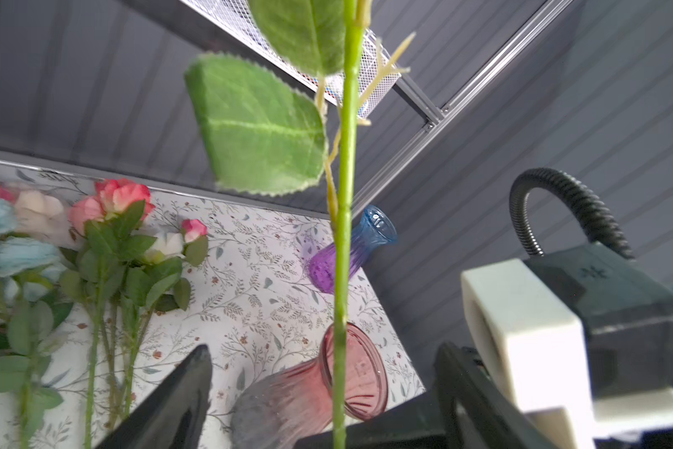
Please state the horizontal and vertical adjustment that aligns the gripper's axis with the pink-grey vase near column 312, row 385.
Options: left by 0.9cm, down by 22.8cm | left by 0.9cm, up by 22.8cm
left by 0.9cm, down by 22.8cm
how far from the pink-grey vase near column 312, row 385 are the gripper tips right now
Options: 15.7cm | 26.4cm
26.4cm
